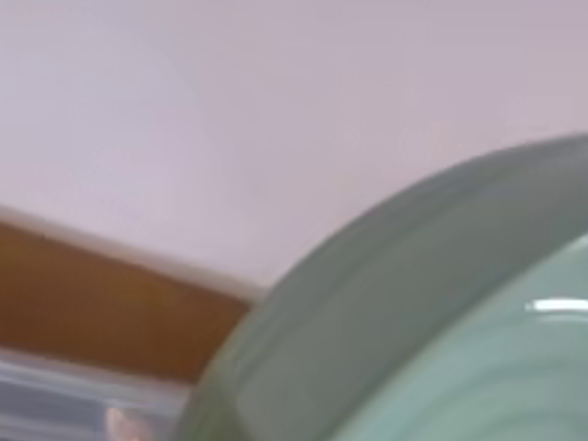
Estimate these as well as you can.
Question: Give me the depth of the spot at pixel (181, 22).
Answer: 47.3 cm

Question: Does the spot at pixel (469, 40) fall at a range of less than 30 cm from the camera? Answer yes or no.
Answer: no

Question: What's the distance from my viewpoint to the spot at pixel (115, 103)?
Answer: 50.9 cm

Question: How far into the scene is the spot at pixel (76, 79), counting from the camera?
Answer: 49.1 cm

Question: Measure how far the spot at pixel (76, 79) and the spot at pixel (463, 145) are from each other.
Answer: 22.4 cm

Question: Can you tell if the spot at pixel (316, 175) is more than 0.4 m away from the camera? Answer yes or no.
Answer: yes

